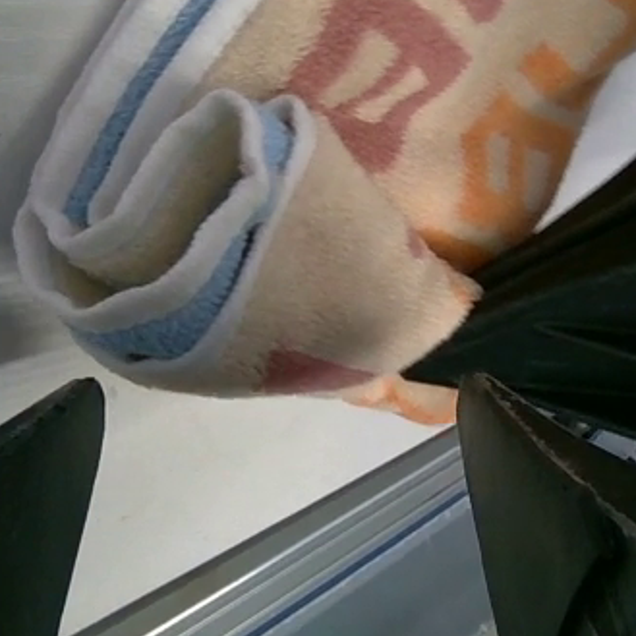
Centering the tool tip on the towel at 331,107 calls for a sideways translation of 1.0 centimeters right.
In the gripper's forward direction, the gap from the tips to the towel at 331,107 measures 3.9 centimeters.
